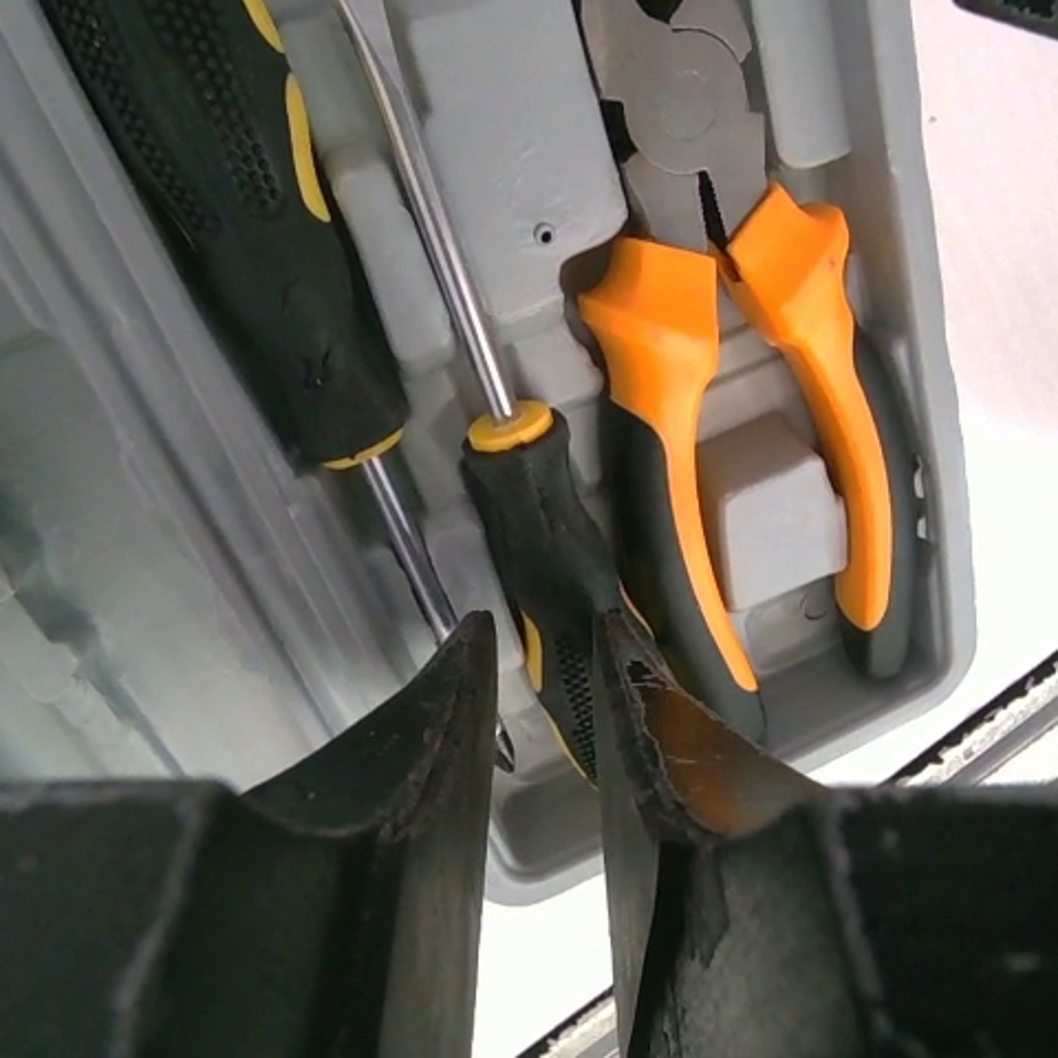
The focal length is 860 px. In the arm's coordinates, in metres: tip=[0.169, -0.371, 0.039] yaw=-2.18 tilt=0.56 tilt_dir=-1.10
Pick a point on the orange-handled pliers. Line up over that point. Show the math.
Orange-handled pliers: pixel (721, 225)
Going straight down, the gripper lands at: (538, 631)
Offset right in the image ≈ 0.031 m
Offset up in the image ≈ 0.067 m
Image right, in the arm's axes = (cos(yaw), sin(yaw)) = (cos(-2.18), sin(-2.18)) = (-0.572, -0.820)
Image up, in the arm's axes = (-sin(yaw), cos(yaw)) = (0.820, -0.572)
Move = offset right × image right + offset up × image up = 0.031 × (-0.572, -0.820) + 0.067 × (0.820, -0.572) = (0.037, -0.064) m
Goal = tip + move = (0.169, -0.371) + (0.037, -0.064) = (0.206, -0.435) m
Length of the move = √(0.037² + (-0.064)²) = 0.074 m
Already lined up (within 0.02 m)? 0.074 ≥ 0.02, so no
